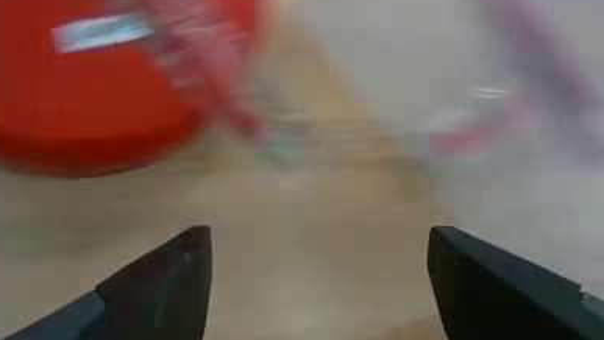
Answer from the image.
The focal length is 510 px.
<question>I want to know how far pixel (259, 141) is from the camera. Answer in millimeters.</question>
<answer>roughly 214 mm</answer>
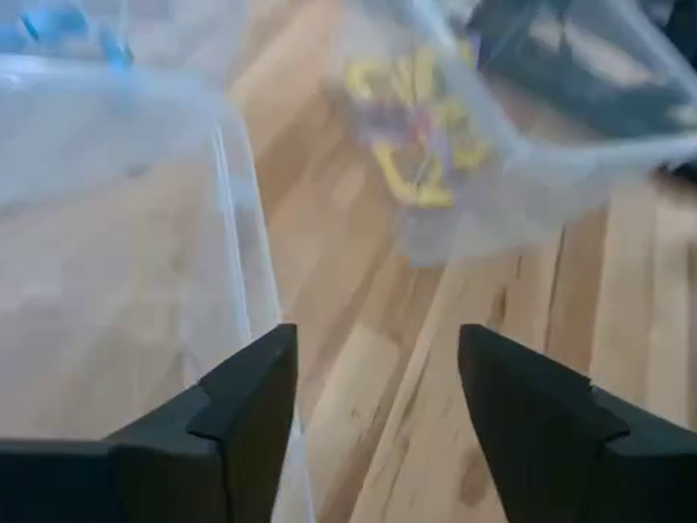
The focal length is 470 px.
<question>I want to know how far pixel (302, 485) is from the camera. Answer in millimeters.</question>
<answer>roughly 261 mm</answer>
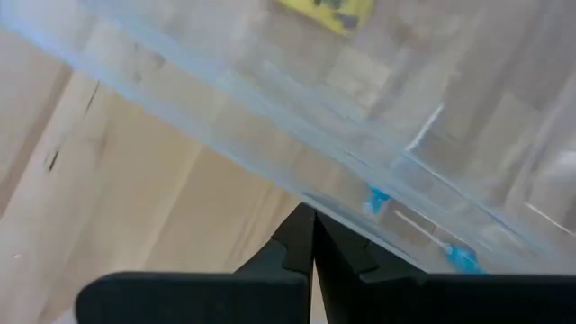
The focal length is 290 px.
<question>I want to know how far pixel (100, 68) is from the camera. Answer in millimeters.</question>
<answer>roughly 179 mm</answer>
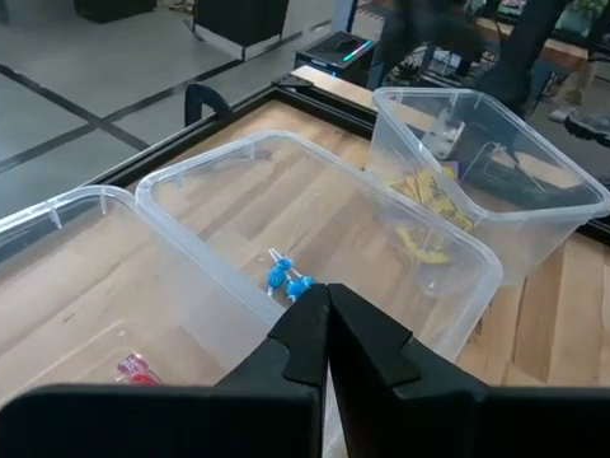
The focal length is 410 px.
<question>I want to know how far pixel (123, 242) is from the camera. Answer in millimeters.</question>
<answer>roughly 466 mm</answer>
